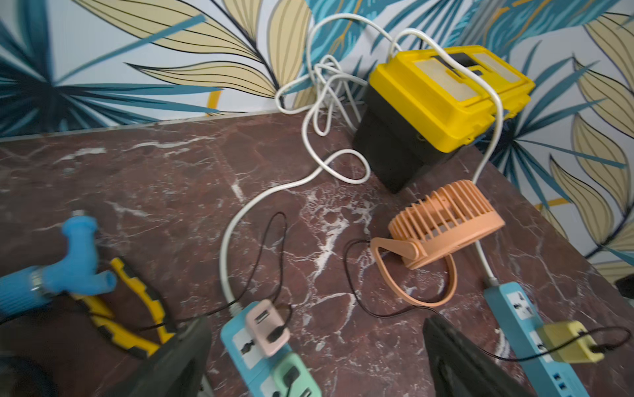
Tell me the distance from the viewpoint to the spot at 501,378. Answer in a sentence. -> The depth is 6.1 cm.
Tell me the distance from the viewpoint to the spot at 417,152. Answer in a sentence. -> The depth is 34.4 cm.
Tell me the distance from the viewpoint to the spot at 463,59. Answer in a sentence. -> The depth is 44.4 cm.
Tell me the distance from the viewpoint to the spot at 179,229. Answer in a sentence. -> The depth is 29.8 cm.
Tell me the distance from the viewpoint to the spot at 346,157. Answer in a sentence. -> The depth is 46.0 cm.
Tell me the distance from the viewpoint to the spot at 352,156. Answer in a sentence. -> The depth is 46.6 cm.
